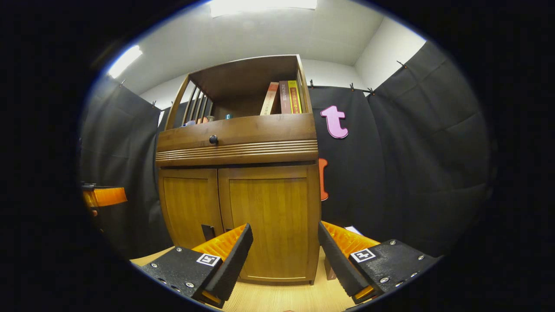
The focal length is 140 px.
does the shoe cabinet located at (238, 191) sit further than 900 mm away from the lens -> No
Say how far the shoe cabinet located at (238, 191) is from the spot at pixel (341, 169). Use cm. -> Around 68.6 cm
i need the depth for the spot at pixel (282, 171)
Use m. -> Around 0.369 m
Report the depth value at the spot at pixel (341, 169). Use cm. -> Around 82.0 cm
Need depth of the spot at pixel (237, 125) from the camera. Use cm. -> Around 38.3 cm
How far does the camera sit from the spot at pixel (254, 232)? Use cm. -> Around 35.0 cm
